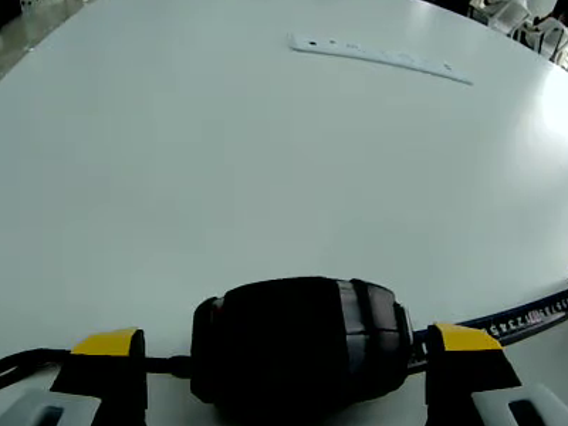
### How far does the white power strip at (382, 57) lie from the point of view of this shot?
Maybe 345 mm.

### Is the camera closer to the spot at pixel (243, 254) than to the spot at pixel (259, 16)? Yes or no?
Yes

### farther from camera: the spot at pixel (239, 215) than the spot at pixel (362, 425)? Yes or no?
Yes

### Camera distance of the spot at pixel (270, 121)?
I'd say 250 mm.

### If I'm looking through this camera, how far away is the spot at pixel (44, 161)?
Close to 204 mm.

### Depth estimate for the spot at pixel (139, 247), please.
It's about 176 mm away.

